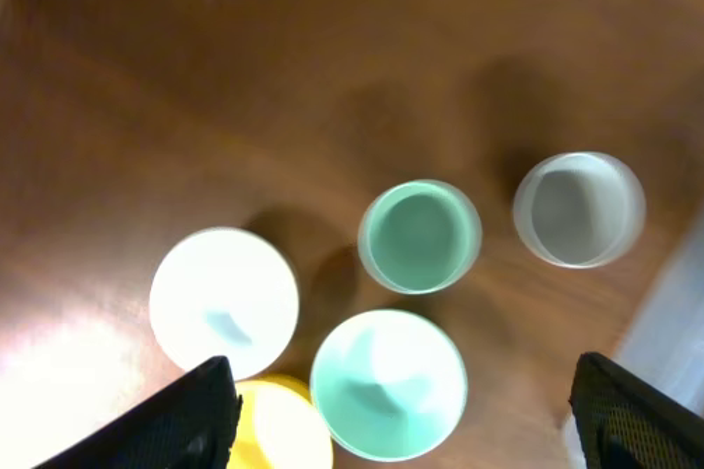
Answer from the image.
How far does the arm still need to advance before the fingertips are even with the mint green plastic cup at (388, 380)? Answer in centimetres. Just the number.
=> 22.3
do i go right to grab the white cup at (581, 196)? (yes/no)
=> Yes.
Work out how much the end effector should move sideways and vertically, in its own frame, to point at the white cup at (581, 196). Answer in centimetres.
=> right: 14.2 / down: 7.8
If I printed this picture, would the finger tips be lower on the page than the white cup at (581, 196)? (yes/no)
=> Yes.
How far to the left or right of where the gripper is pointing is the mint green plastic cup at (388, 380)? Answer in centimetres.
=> left: 1.9
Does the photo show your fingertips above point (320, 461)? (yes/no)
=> Yes.
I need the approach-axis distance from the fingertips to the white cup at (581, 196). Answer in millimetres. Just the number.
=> 277
